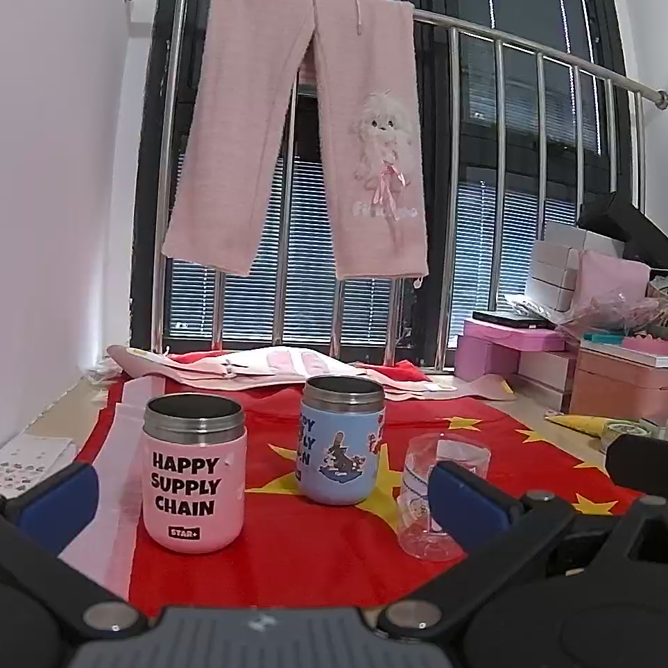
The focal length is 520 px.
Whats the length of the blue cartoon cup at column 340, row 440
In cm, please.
13.0cm
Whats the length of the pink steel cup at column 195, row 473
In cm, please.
12.8cm
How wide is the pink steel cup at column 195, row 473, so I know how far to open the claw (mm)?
79mm
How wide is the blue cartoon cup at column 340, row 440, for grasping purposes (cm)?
7.7cm
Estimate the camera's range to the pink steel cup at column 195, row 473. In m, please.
0.367m
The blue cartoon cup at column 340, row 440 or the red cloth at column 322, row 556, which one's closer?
the red cloth
